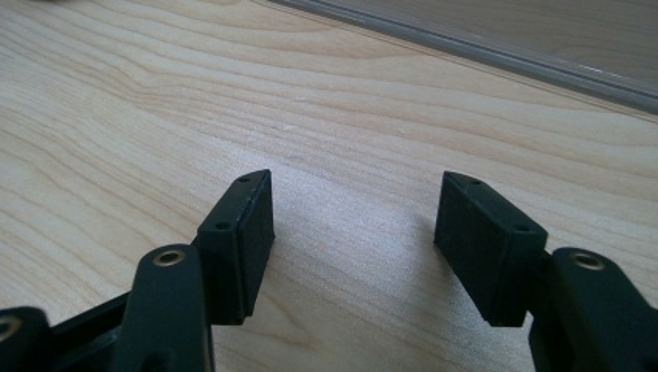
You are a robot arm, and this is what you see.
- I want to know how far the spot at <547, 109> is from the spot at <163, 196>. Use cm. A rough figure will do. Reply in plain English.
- The 3D distance between the spot at <547, 109> and the spot at <163, 196> comes to 15 centimeters.
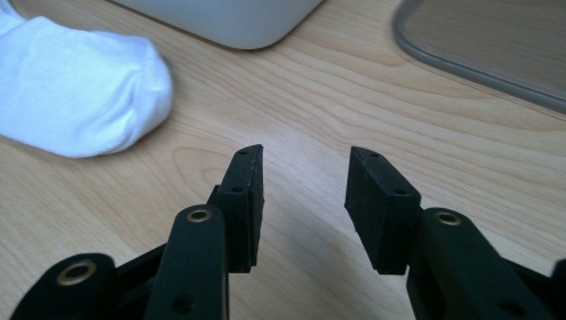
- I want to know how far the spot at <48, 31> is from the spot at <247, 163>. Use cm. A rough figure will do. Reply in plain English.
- The 3D distance between the spot at <48, 31> and the spot at <247, 163> comes to 19 centimeters.
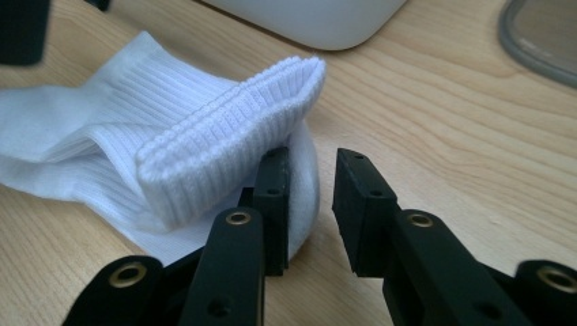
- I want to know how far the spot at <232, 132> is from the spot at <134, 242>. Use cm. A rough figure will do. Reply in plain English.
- The 3D distance between the spot at <232, 132> and the spot at <134, 242> comes to 5 centimeters.
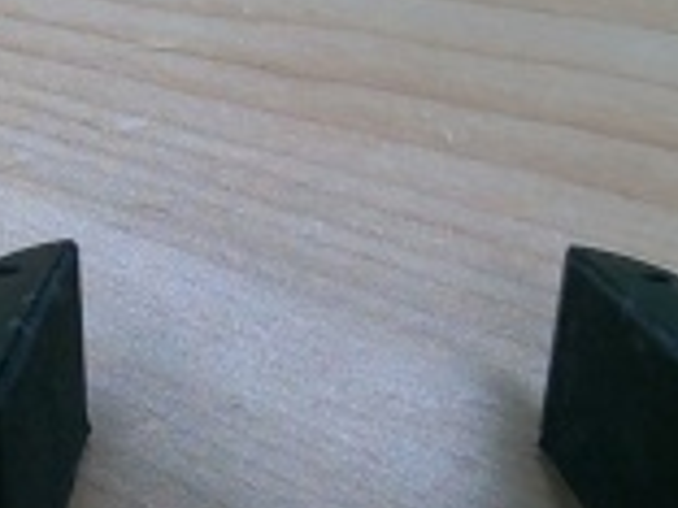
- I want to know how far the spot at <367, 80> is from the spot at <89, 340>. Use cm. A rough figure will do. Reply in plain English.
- The 3D distance between the spot at <367, 80> and the spot at <89, 340> comes to 5 centimeters.
